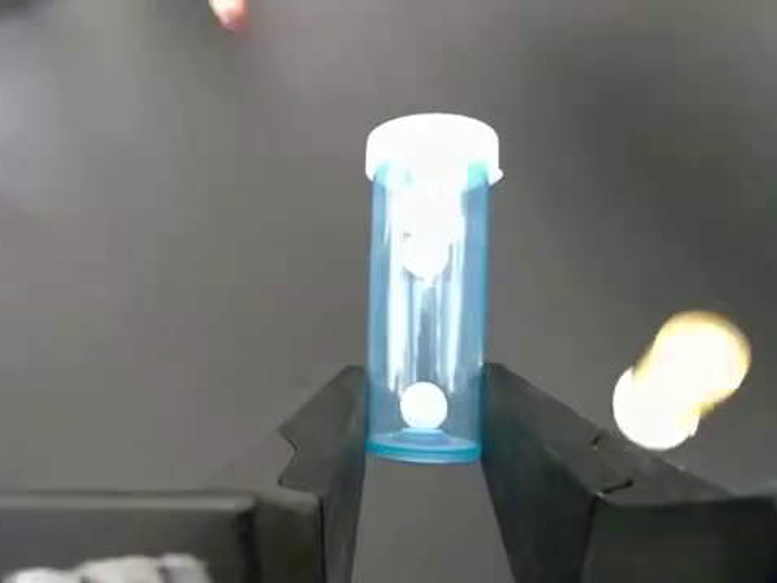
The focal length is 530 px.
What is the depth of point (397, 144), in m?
0.100
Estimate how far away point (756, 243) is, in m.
0.209
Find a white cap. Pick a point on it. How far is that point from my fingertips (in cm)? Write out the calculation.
Where the fingertips would meet: at (417, 385), depth ≈ 10.9 cm
White cap: at (423, 138), depth ≈ 9.7 cm
Forward = object depth - fingertip depth = 9.7 - 10.9 = -1.2 cm
Right of the fingertips ≈ 0.0 cm
Down from the fingertips ≈ -4.8 cm
Straight-line distance = √(forward² + right² + down²) = √((-1.2)² + 0.0² + (-4.8)²) = 4.9 cm
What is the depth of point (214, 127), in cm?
32.9
